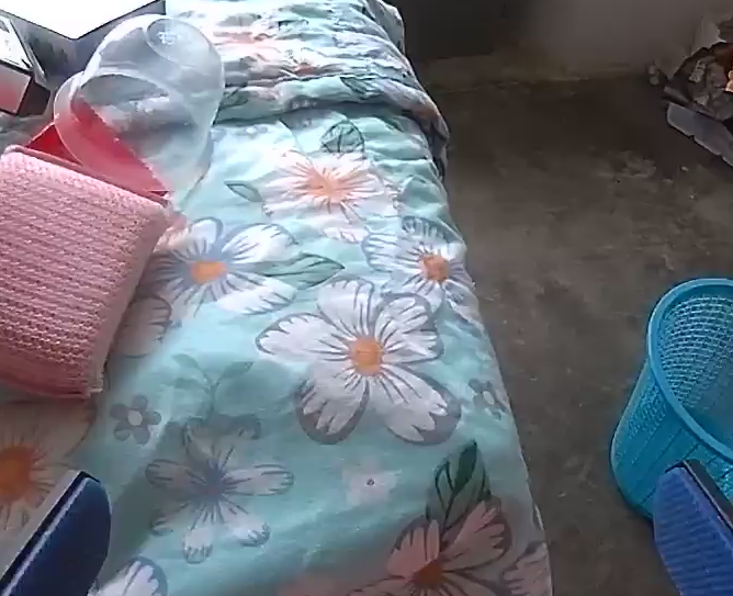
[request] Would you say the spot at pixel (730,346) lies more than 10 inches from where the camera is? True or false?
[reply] True
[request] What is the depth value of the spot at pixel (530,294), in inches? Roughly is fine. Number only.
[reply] 38
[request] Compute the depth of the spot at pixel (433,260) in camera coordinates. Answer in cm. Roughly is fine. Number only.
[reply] 30
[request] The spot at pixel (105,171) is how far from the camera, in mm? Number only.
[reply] 287
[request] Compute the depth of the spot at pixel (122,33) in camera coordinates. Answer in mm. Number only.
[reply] 299
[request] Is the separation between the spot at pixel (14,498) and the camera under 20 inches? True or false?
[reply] True
